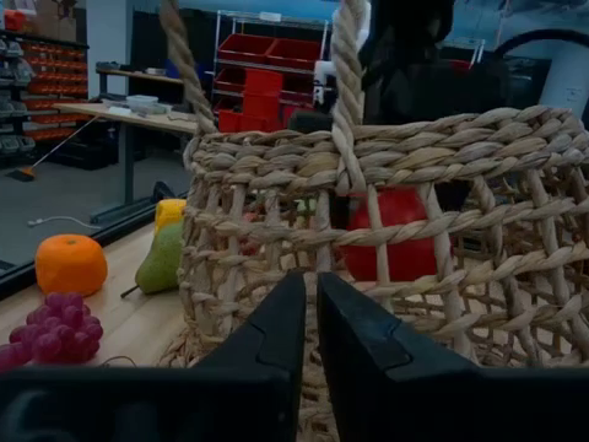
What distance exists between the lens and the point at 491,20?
3586mm

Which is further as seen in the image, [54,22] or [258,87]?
[54,22]

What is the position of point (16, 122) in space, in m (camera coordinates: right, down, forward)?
(-2.467, -0.876, 3.414)

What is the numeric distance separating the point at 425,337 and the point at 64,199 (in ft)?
10.864

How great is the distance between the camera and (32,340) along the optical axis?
29.1 cm

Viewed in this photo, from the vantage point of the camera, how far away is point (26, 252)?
2075mm

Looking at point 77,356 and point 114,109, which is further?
point 114,109

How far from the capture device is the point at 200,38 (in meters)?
3.508

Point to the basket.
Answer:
(500, 246)

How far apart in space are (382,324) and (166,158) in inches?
160.77

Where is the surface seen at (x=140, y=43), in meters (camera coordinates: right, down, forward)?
(-1.526, -1.755, 3.871)

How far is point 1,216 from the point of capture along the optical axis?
97.01 inches

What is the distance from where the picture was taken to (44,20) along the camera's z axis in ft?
11.513

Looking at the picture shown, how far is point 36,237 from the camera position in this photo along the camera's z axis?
88.17 inches

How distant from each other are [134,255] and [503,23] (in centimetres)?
413.4

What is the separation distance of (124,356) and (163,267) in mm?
129

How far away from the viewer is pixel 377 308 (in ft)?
0.267

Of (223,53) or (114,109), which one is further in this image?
(223,53)
